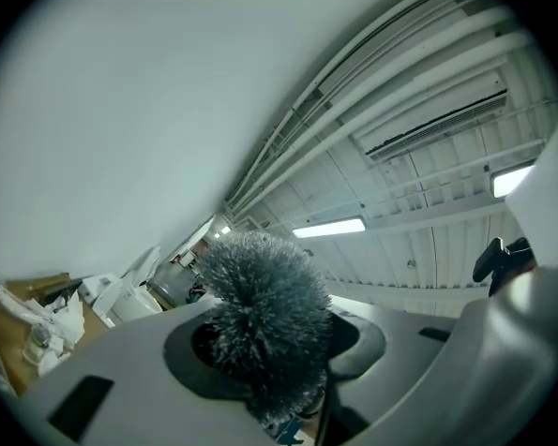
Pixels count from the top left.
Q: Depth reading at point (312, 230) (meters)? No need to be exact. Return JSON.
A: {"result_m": 1.9}
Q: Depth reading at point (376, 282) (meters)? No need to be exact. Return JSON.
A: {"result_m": 2.4}
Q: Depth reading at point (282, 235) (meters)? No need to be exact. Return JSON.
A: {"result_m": 3.2}
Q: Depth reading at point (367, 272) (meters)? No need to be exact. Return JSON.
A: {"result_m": 2.4}
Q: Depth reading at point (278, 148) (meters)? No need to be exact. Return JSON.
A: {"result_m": 1.4}
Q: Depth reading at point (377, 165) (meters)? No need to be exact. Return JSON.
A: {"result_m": 1.2}
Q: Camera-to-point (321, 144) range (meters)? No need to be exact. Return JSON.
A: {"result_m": 1.1}
